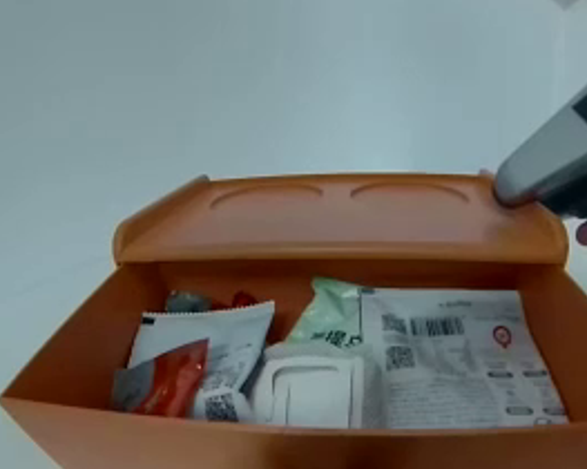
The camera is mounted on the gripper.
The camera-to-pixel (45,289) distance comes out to 12.4 in.
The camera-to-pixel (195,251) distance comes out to 6.6 in.
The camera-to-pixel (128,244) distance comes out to 7.2 in.
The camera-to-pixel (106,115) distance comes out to 13.6 in.
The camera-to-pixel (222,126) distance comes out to 16.7 in.
